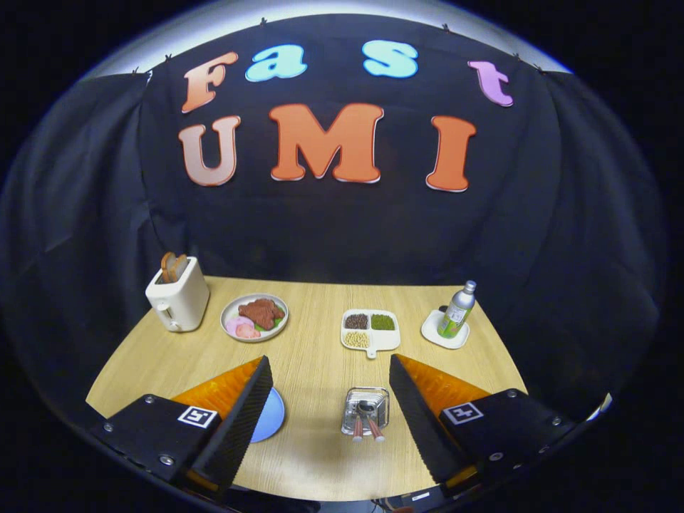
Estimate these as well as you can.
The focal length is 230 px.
Depth ordering question: the small white tray at x=454, y=341 in front of the spot at pixel x=287, y=301 relative to the camera?
Answer:
Yes
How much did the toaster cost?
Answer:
Can't tell from the photo.
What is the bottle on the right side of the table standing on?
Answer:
The bottle is standing on a small white dish.
What is the distance between the camera and the bottle at x=457, y=309 in centimeters? Digits only.
Answer:
48.6
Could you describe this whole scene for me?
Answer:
A light wooden table is set with food, dishes and a few kitchen items in front of a black curtain. Large colourful letters hang on the curtain, spelling "Fast UMI". Two gripper fingers with black and orange parts reach in from the bottom of the view.
